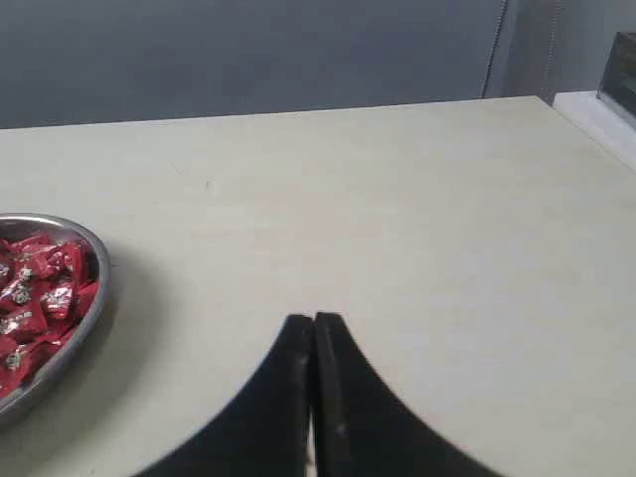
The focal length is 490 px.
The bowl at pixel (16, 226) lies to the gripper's left.
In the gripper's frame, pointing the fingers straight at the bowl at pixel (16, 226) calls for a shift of 9.7 in left and 3.1 in down.
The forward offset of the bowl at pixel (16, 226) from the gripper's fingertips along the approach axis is 11.3 in.
